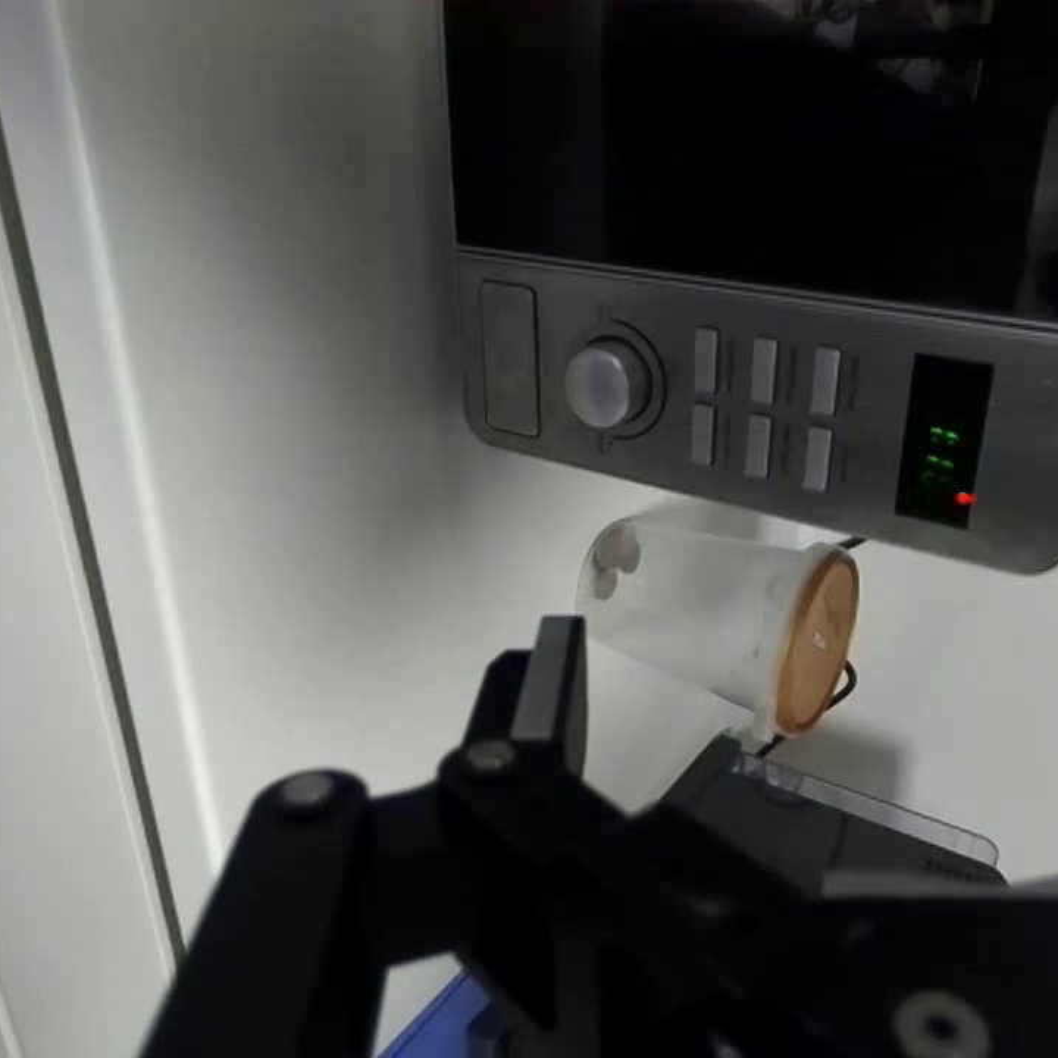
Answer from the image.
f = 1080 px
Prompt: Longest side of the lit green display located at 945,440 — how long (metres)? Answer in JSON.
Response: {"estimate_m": 0.049}

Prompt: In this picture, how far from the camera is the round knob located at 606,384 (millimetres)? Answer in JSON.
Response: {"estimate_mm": 358}

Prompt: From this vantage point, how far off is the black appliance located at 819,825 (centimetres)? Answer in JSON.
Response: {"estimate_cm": 75.5}

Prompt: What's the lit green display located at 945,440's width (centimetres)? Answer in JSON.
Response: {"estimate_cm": 2.2}

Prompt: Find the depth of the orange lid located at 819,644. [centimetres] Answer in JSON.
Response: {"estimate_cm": 52.5}

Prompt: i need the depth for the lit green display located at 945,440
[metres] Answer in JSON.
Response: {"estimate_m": 0.313}

